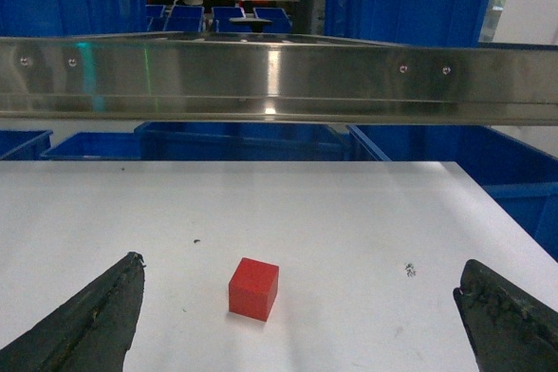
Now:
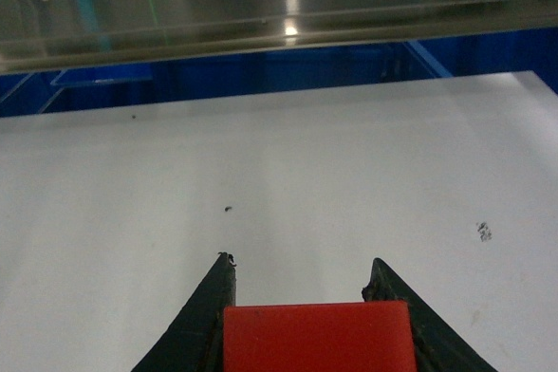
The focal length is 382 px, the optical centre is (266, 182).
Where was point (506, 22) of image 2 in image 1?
[426, 117]
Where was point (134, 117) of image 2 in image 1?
[123, 169]
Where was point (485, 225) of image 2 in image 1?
[411, 265]
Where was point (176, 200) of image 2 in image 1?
[152, 232]
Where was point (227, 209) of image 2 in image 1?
[196, 241]
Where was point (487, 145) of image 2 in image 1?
[417, 210]
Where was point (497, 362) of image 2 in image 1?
[414, 364]
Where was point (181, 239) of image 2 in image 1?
[153, 261]
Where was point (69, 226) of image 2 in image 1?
[52, 246]
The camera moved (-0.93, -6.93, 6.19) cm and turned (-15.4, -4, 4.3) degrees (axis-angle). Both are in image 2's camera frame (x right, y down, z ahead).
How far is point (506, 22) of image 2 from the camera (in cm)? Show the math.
Match in image 1: (426, 117)
Lens distortion: small
With the camera's turn undone = (426, 117) rotated by (15.4, 4, -4.3) degrees = (465, -16)
Parallax in x = 465 − 506 = -41 px
Pixels from centre = 465 − 266 = 199 px
Depth = (focal length × move right − pixels from centre × move ahead) ÷ parallax = (382 × (-0.93) − 199 × 6.19) ÷ (-41) = (-355.26 − 1231.81) ÷ (-41) = -1587.07 ÷ (-41) = 38.7 cm
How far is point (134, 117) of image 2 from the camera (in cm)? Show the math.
Match in image 1: (123, 169)
Lens distortion: small
With the camera's turn undone = (123, 169) rotated by (15.4, 4, -4.3) degrees = (143, 75)
Parallax in y = 75 − 117 = -42 px
Pixels from centre = 75 − 182 = -107 px
Depth = (focal length × move down − pixels from centre × move ahead) ÷ parallax = (382 × (-6.93) − (-107) × 6.19) ÷ (-42) = (-2647.26 − (-662.33)) ÷ (-42) = -1984.93 ÷ (-42) = 47.3 cm
